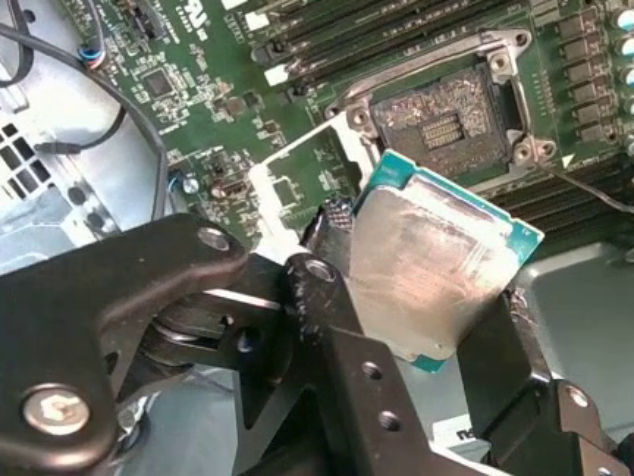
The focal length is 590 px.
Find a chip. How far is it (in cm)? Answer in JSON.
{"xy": [418, 271], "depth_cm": 14.5}
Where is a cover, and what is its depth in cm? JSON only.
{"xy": [297, 182], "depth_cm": 31.0}
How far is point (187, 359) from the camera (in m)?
0.10
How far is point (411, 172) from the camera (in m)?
0.14
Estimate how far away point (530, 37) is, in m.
0.26
